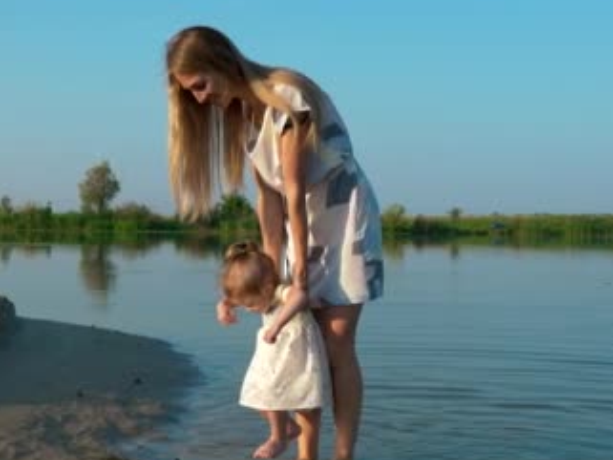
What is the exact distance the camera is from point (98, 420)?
16.2 ft

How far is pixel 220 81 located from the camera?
3.89m

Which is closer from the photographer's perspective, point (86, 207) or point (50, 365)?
point (50, 365)

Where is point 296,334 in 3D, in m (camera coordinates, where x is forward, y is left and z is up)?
(3.96, 0.04, -0.40)

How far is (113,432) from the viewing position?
476 cm

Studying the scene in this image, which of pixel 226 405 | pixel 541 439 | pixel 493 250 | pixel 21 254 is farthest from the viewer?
pixel 493 250

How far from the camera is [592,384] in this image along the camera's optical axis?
247 inches

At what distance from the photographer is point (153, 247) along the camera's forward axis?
33.2 m

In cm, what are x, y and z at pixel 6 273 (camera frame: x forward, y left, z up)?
(1763, 499, -73)

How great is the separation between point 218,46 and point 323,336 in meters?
1.19

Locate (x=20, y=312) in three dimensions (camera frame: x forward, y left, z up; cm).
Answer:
(1072, 290, -84)

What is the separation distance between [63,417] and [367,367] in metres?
2.62

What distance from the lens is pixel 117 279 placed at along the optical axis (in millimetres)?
16381

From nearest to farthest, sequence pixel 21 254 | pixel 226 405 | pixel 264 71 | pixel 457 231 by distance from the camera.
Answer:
pixel 264 71, pixel 226 405, pixel 21 254, pixel 457 231

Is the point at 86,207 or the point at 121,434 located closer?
the point at 121,434

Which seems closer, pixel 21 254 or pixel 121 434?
pixel 121 434

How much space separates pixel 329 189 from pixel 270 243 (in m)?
0.34

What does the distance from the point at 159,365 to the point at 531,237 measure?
1881 inches

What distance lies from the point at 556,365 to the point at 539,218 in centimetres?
5005

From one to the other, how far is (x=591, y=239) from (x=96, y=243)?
83.9ft

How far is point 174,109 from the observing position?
4078 millimetres

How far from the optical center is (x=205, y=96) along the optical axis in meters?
3.94

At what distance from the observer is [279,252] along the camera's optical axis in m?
4.10
